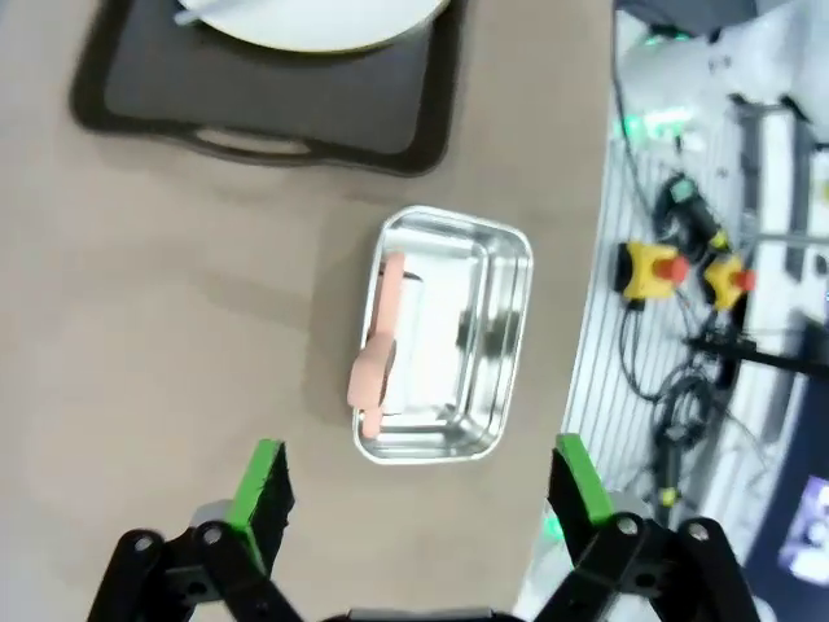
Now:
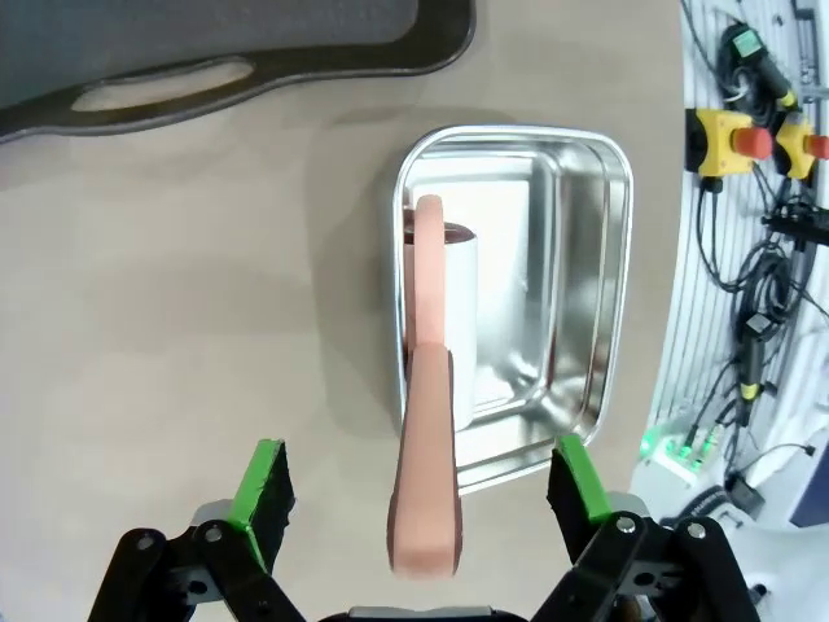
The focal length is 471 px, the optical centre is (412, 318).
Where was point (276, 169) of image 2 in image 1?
[306, 217]
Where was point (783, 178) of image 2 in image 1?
[710, 310]
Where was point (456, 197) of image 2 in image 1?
[417, 262]
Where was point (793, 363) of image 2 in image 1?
[714, 477]
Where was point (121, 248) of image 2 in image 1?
[193, 238]
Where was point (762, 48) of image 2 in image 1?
[694, 195]
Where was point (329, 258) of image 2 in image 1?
[326, 283]
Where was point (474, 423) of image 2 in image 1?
[406, 429]
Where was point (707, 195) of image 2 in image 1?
[631, 314]
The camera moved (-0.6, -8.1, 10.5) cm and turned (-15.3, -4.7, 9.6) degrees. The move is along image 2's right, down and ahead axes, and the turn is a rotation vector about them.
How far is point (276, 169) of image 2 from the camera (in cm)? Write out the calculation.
Match in image 1: (306, 217)
Lens distortion: too large to triangulate
Depth by eye ≈ 21.1 cm
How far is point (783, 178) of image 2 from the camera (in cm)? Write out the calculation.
Match in image 1: (710, 310)
Lens distortion: too large to triangulate
Depth by eye ≈ 56.7 cm
